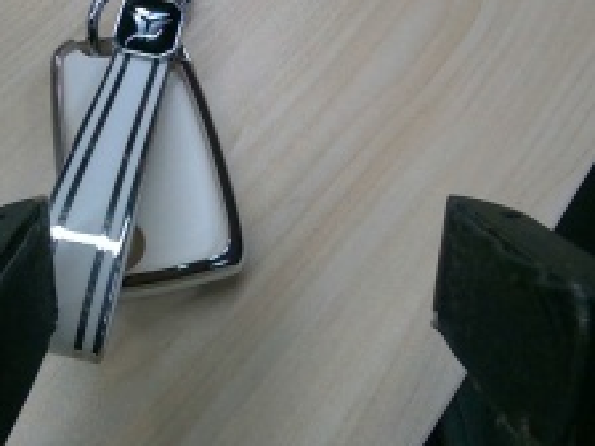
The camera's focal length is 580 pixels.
**Question:** Tell me the distance between the camera and the striped strap at pixel (96, 205).
**Answer:** 4.3 inches, roughly.

**Question:** Are the camera and the spot at pixel (415, 25) less than 4 inches apart? (yes/no)
**Answer:** no

**Question:** Distance of the white key fob at pixel (171, 192) from the lens?
**Answer:** Estimated at 5.1 inches.

**Question:** What's the camera's distance to the spot at pixel (439, 335)?
**Answer:** Depth: 5.8 inches.

**Question:** Which is nearer to us in this shot, the spot at pixel (115, 269) or the spot at pixel (341, 213)?
**Answer:** The spot at pixel (115, 269) is closest.

**Question:** From this vantage point, how far off is the spot at pixel (415, 410)?
**Answer:** Estimated at 5.5 inches.

**Question:** What's the camera's distance to the spot at pixel (301, 309)?
**Answer:** Its depth is about 5.6 inches.

